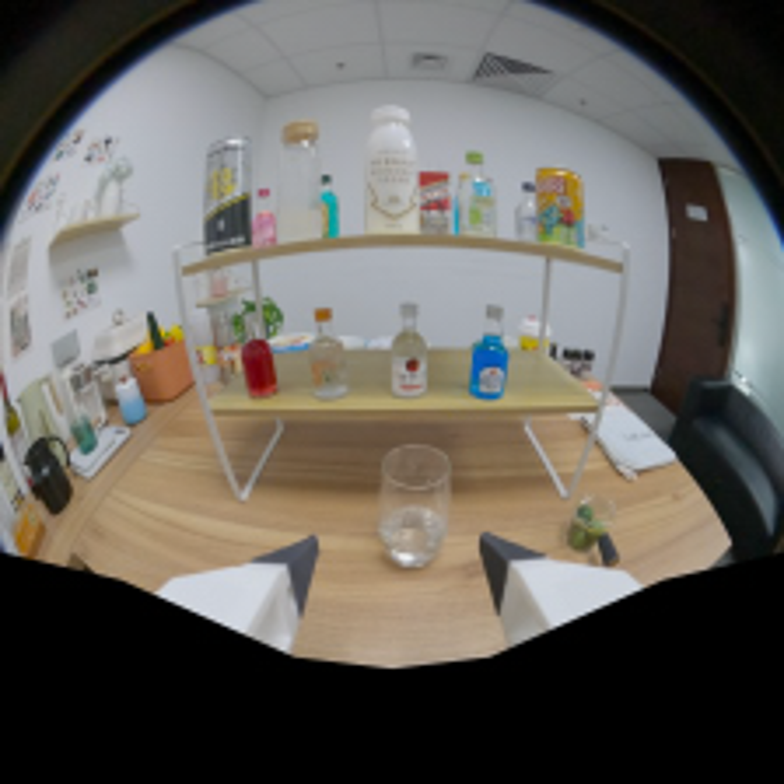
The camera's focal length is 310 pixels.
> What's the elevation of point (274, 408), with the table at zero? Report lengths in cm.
15.8
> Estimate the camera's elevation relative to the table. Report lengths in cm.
31.1
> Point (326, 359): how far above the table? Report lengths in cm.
20.7
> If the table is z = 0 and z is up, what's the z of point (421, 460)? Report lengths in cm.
11.9
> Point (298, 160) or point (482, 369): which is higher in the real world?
point (298, 160)
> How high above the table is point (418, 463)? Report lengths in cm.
11.5
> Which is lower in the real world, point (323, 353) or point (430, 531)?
point (430, 531)
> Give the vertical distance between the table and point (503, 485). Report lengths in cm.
0.0
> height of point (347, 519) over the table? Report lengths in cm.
0.0
